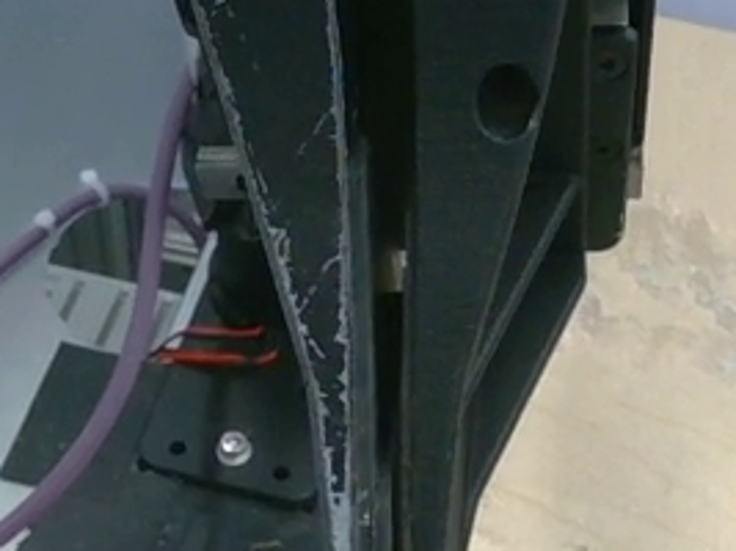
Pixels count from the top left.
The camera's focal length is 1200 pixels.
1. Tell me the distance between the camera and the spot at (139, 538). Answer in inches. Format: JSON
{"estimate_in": 17.0}
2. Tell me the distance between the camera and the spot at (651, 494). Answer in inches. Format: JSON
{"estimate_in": 18.4}
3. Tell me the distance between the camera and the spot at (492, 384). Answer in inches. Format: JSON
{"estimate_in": 7.7}
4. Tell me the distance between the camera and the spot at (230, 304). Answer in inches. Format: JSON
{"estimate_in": 19.3}
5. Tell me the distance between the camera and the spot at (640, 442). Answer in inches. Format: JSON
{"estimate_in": 19.0}
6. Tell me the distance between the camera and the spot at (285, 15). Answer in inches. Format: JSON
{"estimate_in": 6.0}
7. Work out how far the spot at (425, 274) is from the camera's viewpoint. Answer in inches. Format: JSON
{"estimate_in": 6.3}
